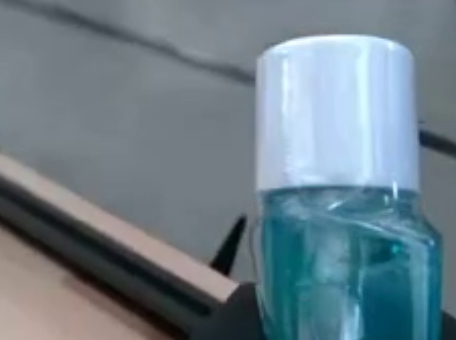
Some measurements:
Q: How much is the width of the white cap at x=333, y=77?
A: roughly 0.9 in
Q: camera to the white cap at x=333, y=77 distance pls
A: About 3.8 in.
